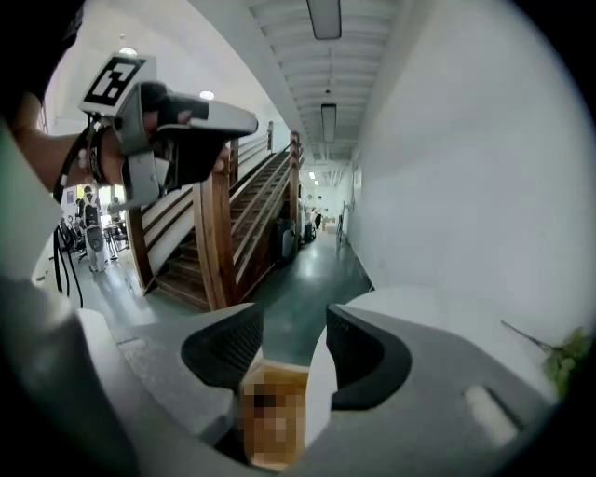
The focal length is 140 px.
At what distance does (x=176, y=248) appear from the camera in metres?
1.533

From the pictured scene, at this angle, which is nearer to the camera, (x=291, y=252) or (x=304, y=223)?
(x=291, y=252)

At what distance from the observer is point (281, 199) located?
2290 millimetres

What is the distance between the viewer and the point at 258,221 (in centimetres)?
137.7

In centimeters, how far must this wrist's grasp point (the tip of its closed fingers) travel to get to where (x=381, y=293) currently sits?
34.1

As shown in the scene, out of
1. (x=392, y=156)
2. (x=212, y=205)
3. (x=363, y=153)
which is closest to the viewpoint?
(x=212, y=205)

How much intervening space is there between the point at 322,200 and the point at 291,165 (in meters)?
1.939

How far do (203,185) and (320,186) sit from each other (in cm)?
384.3

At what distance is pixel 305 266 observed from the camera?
90.42 inches

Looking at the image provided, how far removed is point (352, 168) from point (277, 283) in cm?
330.1

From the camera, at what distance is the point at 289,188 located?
258.4 centimetres

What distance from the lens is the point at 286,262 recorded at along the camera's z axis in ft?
7.499

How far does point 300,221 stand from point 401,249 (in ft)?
7.701

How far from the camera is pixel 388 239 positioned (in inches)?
46.98

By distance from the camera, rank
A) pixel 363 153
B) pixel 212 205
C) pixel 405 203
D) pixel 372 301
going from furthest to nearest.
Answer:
pixel 363 153
pixel 405 203
pixel 212 205
pixel 372 301

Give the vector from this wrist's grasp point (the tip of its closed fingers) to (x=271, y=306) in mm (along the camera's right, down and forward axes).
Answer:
(-223, 689, 1278)

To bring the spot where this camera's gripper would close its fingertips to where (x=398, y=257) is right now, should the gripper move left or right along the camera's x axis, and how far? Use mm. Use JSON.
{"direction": "right", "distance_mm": 865}

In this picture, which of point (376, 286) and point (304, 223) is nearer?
point (376, 286)

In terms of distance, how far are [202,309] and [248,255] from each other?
0.713 metres

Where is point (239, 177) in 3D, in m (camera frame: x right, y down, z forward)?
(-1.310, -1.466, 3.159)

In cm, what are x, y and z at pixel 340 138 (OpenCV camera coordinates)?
(105.6, -221.2, 265.9)

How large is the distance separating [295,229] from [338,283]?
1254 mm

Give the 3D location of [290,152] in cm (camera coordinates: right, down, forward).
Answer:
(-5.7, -157.0, 235.3)

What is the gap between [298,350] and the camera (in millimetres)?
916

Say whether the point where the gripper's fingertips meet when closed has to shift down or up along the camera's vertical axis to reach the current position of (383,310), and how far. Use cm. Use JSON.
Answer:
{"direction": "down", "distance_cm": 11.9}

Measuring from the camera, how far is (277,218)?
7.084 feet

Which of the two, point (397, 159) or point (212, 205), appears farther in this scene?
point (397, 159)
